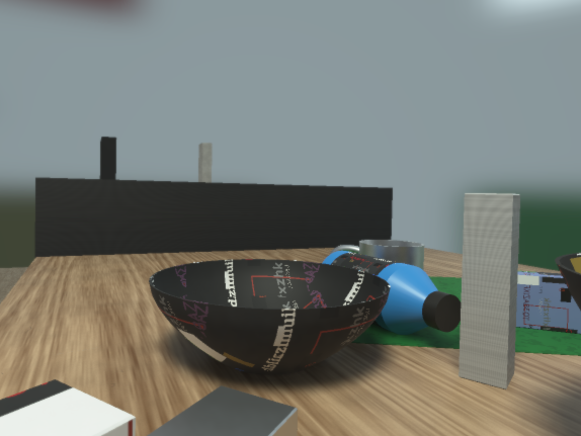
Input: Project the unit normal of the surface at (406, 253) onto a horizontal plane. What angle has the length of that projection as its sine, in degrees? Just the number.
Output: 90
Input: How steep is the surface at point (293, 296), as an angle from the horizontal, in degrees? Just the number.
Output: 47
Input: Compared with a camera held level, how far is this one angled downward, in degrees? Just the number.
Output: 3
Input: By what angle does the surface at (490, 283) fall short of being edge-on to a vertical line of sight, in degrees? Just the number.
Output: 0
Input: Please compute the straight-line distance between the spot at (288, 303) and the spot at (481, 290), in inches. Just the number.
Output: 6.4
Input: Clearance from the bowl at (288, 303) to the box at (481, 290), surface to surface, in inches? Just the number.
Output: 1.8
